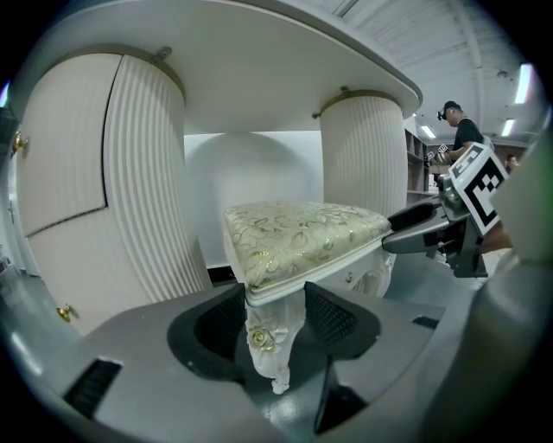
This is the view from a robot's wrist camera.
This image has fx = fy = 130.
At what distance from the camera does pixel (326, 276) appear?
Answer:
~11.6 cm
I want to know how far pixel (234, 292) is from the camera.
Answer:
~7.9 cm
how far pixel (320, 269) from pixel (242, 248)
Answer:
~7.9 cm
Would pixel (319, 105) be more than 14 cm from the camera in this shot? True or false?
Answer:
true
